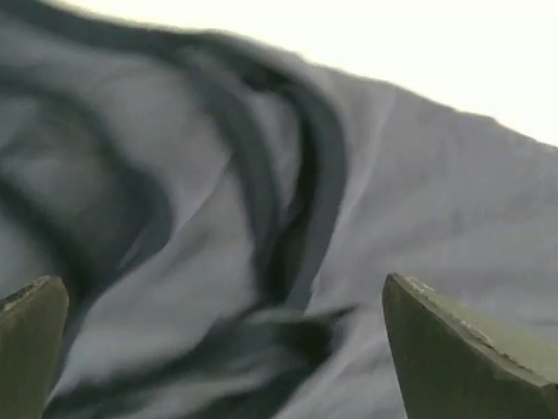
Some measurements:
The distance between the lens and the spot at (371, 106) is 31.6 cm.
The spot at (110, 299) lies at roughly 23.3 cm from the camera.
In this photo, of the spot at (45, 182) and the spot at (286, 350), the more distant one is the spot at (286, 350).
From where the picture was taken, the spot at (320, 390) is about 27.9 cm away.
Of the two, the spot at (433, 151) and the spot at (296, 239), the one nearest the camera is the spot at (296, 239).
